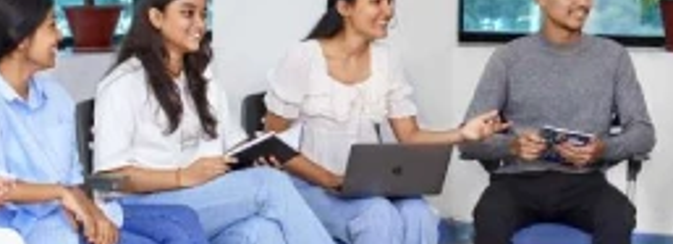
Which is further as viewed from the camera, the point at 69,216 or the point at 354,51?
the point at 354,51

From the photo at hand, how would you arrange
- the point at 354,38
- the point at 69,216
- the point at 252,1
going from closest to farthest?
the point at 69,216 → the point at 354,38 → the point at 252,1

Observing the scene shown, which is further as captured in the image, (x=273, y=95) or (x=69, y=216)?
(x=273, y=95)

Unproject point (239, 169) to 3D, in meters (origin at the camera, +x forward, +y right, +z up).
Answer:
(6.18, -0.25, -0.12)

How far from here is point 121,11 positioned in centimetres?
938

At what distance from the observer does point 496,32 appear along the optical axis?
31.8 feet

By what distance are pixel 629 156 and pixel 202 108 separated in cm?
132

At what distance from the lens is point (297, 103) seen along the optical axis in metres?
6.71

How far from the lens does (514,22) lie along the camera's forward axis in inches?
384

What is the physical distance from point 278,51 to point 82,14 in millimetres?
1150

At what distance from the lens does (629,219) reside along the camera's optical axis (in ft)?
21.9

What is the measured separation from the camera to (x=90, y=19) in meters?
9.08

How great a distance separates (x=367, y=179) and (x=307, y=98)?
432 mm

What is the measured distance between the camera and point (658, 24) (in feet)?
31.3

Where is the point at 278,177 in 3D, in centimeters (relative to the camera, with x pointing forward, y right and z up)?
(617, -15, -14)

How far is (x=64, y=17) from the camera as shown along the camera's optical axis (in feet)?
31.0

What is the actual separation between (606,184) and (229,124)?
1.14 metres

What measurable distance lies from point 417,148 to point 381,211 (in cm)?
20

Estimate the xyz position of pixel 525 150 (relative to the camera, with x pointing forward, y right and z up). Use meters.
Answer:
(6.67, 0.52, -0.08)

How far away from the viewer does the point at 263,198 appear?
613 centimetres

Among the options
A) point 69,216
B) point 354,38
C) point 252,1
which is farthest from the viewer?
point 252,1

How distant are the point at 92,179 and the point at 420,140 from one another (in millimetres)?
1333
